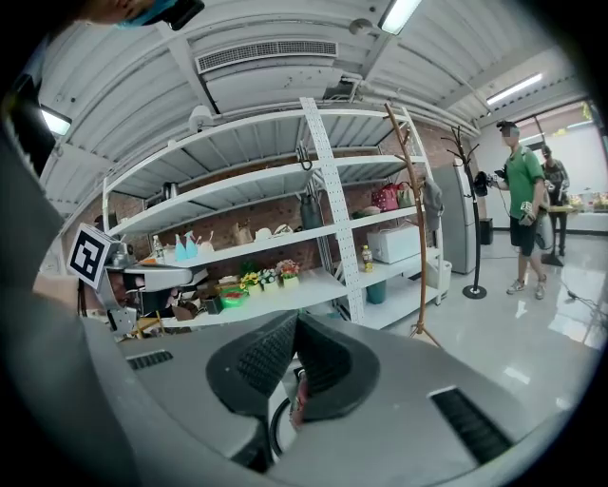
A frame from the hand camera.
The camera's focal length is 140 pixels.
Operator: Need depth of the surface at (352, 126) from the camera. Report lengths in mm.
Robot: 1022 mm
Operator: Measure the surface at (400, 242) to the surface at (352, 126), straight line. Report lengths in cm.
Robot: 108.1 cm
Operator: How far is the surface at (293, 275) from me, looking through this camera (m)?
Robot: 1.118 m
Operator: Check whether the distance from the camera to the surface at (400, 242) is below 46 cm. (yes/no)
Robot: no
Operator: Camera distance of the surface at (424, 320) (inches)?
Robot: 39.5 in
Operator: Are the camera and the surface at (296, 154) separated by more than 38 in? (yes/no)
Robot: yes
